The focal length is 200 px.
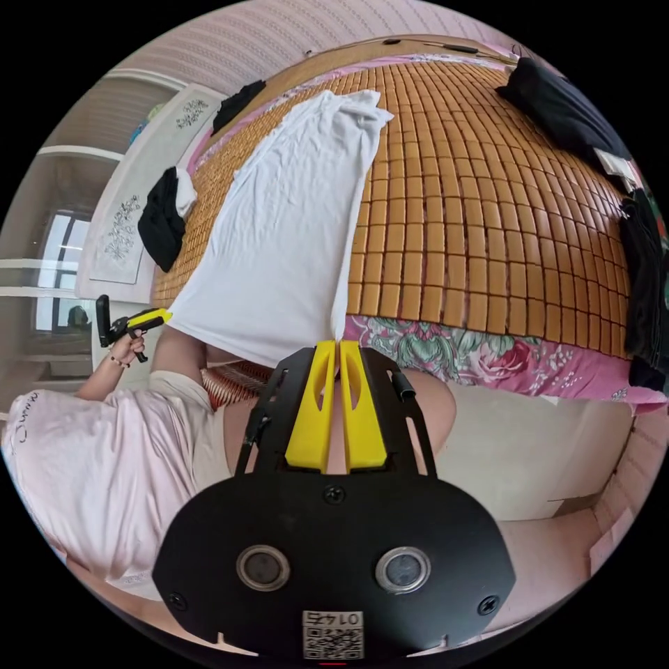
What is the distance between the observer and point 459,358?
0.641 ft

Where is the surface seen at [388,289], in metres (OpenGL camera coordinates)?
(0.063, 0.062, -0.222)

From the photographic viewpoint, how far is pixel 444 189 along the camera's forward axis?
182 mm

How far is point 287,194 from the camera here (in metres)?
0.302

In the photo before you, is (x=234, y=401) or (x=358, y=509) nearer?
(x=358, y=509)

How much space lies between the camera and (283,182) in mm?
310

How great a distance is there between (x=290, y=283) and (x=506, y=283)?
0.289 meters

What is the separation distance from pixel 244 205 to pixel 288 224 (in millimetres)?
190

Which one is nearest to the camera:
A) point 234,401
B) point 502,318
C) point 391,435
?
point 391,435

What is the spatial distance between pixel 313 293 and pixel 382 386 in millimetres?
209

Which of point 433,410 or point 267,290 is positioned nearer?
point 433,410

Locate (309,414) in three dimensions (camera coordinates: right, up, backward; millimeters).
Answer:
(-10, -28, -73)

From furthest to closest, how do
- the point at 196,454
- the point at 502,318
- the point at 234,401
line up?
the point at 234,401
the point at 196,454
the point at 502,318

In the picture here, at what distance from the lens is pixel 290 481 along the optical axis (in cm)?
4.6

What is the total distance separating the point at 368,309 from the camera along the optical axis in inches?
9.23

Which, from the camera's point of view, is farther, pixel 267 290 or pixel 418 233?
pixel 267 290

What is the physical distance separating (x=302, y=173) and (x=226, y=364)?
521 millimetres

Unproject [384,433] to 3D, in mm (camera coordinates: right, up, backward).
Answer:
(17, -33, -65)

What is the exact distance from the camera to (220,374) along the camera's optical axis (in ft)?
1.509

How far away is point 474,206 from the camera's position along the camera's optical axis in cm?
16.7

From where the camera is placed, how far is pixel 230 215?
388 mm

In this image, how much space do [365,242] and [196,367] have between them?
533mm

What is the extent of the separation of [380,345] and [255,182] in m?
0.478
